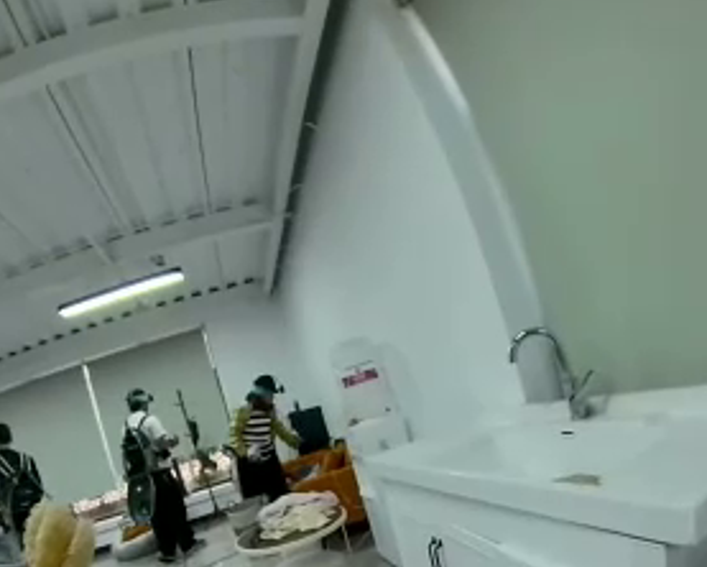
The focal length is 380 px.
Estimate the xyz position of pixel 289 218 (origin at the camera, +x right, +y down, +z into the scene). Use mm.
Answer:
(-602, -636, 3850)

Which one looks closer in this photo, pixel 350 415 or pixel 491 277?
pixel 491 277

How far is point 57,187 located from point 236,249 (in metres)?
2.082

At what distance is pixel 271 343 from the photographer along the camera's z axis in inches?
190.59

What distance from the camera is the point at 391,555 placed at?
1860 mm

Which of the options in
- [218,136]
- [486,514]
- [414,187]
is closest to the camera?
[486,514]

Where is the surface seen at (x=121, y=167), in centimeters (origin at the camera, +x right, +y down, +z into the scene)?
(-159.7, -91.8, 261.0)

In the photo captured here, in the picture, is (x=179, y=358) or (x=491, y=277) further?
(x=179, y=358)

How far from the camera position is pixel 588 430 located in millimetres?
846

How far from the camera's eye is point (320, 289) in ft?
11.081

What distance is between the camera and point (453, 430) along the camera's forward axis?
65.55 inches

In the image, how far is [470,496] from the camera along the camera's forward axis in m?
0.659

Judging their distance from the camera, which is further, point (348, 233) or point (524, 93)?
point (348, 233)

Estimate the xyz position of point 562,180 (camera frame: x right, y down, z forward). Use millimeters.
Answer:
(638, -349, 1194)

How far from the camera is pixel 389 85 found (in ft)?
5.709

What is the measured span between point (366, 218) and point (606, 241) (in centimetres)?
134.6

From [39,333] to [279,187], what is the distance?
3.486 meters

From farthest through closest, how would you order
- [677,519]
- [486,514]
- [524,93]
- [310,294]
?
[310,294], [524,93], [486,514], [677,519]

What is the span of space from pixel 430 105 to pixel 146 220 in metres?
2.704

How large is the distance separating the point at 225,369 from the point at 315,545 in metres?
3.061

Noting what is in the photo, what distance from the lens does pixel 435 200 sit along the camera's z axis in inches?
62.04

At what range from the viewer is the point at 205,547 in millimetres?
2913

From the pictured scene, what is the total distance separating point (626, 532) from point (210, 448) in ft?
15.148
